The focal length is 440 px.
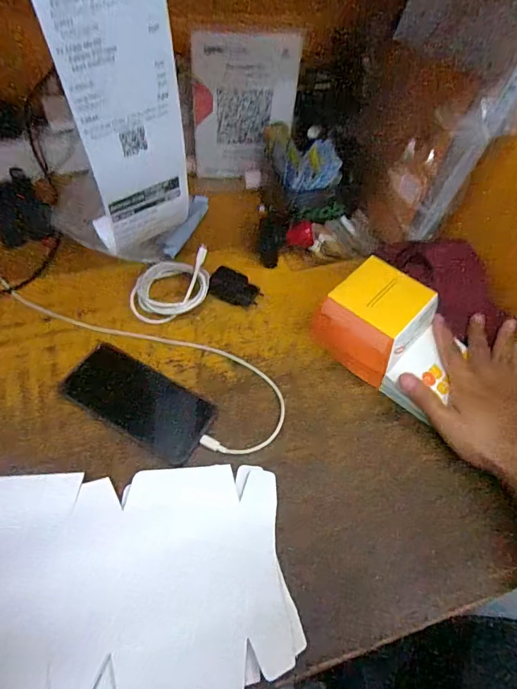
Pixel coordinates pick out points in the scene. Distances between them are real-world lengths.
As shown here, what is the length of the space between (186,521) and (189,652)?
0.100 meters

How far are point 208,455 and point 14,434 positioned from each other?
0.194 meters

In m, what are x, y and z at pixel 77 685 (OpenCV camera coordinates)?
(-0.136, 0.257, 0.331)

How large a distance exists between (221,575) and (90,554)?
0.116m

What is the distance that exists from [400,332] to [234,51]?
1.375 ft

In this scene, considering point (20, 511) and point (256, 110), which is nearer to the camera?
point (20, 511)

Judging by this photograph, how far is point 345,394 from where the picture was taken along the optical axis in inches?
19.79

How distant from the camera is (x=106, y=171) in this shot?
0.342 meters

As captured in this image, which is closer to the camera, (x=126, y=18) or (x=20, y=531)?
(x=126, y=18)

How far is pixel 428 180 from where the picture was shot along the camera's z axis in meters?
0.540

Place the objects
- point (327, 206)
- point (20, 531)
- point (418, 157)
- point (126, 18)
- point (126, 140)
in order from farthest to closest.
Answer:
point (327, 206) > point (418, 157) > point (20, 531) > point (126, 140) > point (126, 18)

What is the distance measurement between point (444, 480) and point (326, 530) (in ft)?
0.428

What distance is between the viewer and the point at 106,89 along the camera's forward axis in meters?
0.297

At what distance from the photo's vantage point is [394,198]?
22.05 inches

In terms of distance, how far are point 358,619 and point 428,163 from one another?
494 mm

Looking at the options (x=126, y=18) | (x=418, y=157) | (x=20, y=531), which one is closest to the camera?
(x=126, y=18)

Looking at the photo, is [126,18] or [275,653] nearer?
[126,18]

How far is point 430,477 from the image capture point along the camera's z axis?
445 mm

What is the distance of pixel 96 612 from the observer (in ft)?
1.183

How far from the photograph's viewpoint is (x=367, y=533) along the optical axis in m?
0.420

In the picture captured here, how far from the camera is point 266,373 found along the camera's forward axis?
20.12 inches

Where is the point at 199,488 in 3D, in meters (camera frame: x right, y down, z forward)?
(-0.057, 0.140, 0.425)

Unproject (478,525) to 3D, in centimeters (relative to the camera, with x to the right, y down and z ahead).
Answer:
(20.8, 17.1, 41.5)
